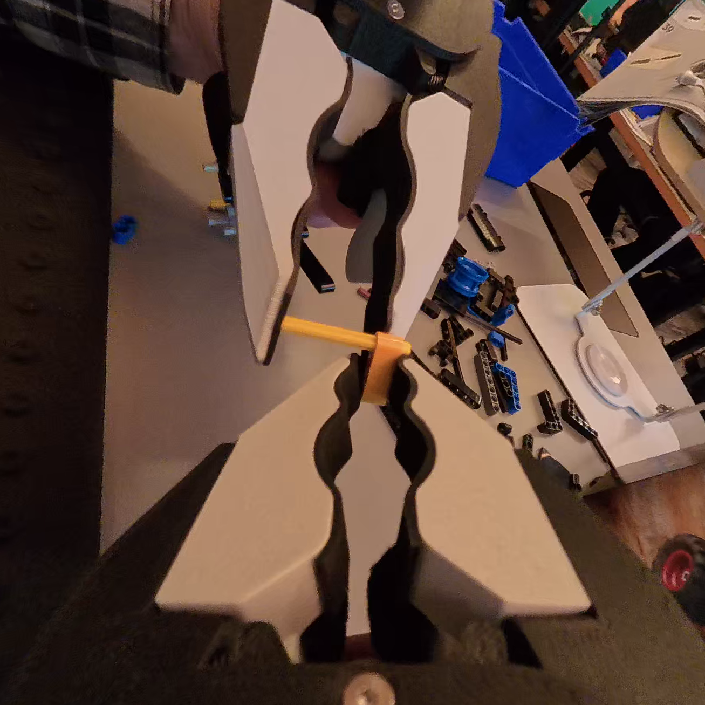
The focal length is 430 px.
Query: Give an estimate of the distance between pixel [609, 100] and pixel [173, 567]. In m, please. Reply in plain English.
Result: The distance separating pixel [609, 100] and pixel [173, 567] is roughly 0.516 m.
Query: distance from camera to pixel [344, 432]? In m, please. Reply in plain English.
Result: The estimated depth of pixel [344, 432] from the camera is 0.103 m.
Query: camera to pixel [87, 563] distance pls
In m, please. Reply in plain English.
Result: The depth at pixel [87, 563] is 0.145 m.
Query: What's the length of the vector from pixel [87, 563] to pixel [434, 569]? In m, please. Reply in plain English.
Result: In the real scene, pixel [87, 563] and pixel [434, 569] are separated by 0.135 m, point to point.
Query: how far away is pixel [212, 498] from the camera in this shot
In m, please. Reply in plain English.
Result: Pixel [212, 498] sits 0.079 m from the camera.
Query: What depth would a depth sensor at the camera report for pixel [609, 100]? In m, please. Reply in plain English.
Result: The depth at pixel [609, 100] is 0.420 m.
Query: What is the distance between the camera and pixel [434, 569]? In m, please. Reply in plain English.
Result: The camera is separated from pixel [434, 569] by 0.065 m.
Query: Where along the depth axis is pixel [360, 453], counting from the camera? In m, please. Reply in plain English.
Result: The camera's distance to pixel [360, 453] comes out to 0.243 m.
